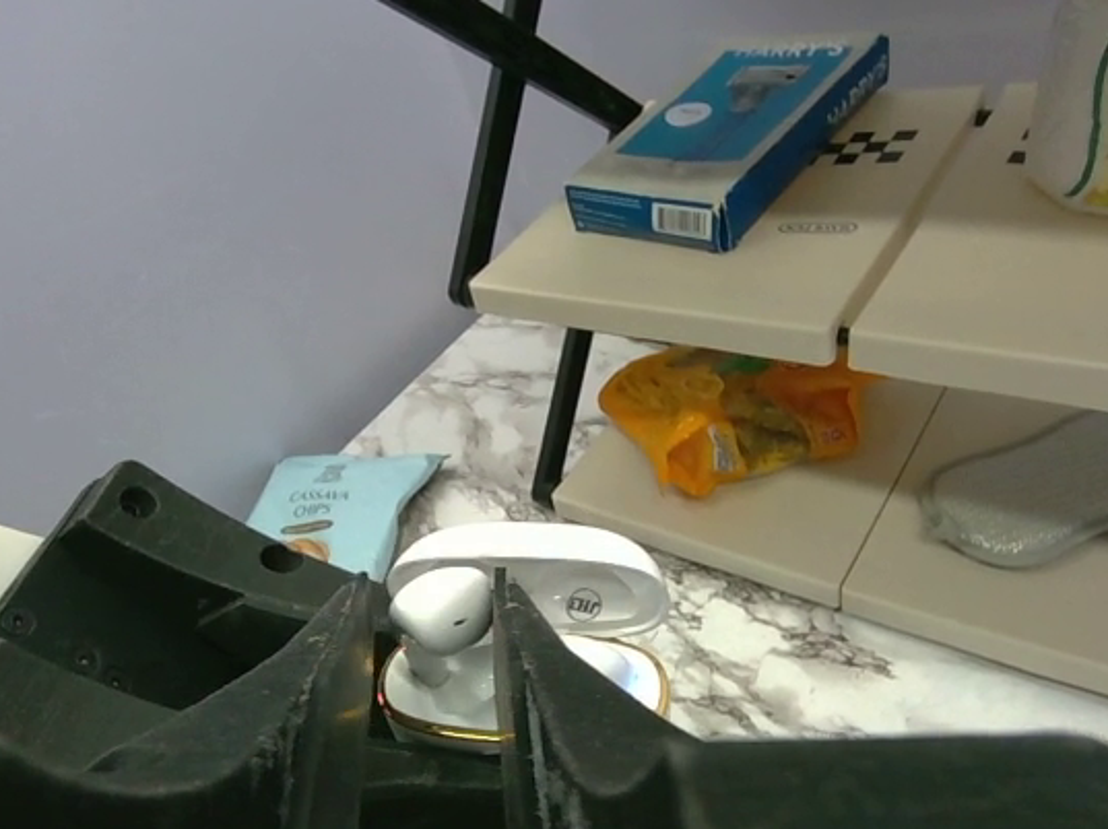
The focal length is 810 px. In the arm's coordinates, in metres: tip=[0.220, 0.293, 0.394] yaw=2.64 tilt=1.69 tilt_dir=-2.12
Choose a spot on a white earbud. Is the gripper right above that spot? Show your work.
White earbud: pixel (442, 603)
Going straight down, the gripper lands at: (436, 612)
Offset right in the image ≈ 0.001 m
Offset up in the image ≈ 0.000 m
Image right, in the arm's axes = (cos(yaw), sin(yaw)) = (cos(2.64), sin(2.64)) = (-0.877, 0.481)
Image up, in the arm's axes = (-sin(yaw), cos(yaw)) = (-0.481, -0.877)
Move = offset right · image right + offset up · image up = 0.001 · (-0.877, 0.481) + 0.000 · (-0.481, -0.877) = (-0.001, 0.000) m
New position = tip + move = (0.220, 0.293) + (-0.001, 0.000) = (0.219, 0.293) m
Length of the move = √((-0.001)² + 0.000²) = 0.001 m
Lined up (within 0.02 m)? 0.001 < 0.02, so yes
